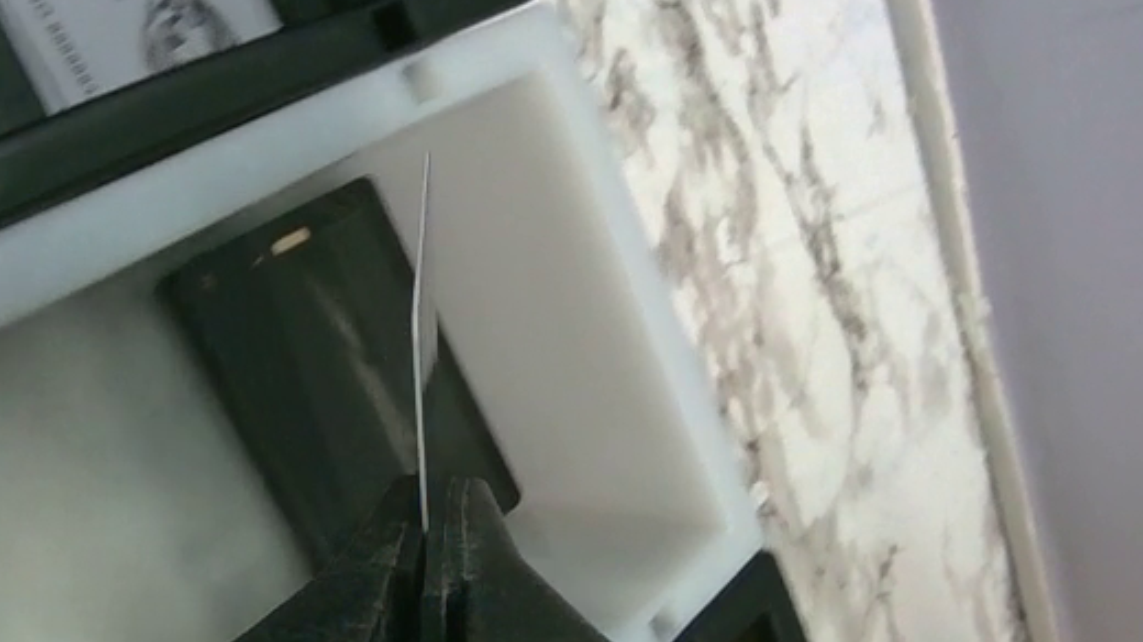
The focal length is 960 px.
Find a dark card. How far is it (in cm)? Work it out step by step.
Position in the image: (335, 359)
Edges: (234, 426), (405, 332)
Apparent size = sqrt((405 - 234)^2 + (426 - 332)^2) = 195 px
Physical size: about 4.6 cm
Depth = focal length * physical size / apparent size = 960 * 4.6 / 195 = 22.6 cm
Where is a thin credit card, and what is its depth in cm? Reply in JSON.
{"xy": [418, 372], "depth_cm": 22.9}
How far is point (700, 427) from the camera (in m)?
0.19
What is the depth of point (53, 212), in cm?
12.5
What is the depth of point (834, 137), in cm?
35.4
